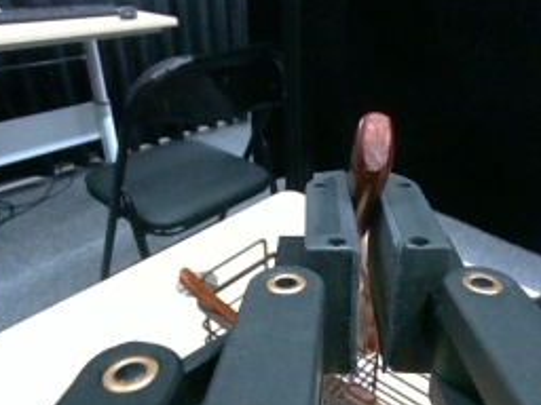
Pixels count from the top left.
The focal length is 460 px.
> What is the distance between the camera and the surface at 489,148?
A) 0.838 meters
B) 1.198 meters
B) 1.198 meters
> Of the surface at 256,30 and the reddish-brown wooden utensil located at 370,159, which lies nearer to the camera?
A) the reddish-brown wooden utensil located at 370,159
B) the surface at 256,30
A) the reddish-brown wooden utensil located at 370,159
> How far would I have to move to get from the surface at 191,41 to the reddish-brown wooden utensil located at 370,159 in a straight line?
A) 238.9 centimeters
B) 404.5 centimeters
A) 238.9 centimeters
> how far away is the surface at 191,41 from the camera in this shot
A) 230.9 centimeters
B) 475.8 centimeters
A) 230.9 centimeters
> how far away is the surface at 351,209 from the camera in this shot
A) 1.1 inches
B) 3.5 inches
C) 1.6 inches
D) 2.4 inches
B) 3.5 inches
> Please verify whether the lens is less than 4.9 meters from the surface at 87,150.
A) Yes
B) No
A) Yes
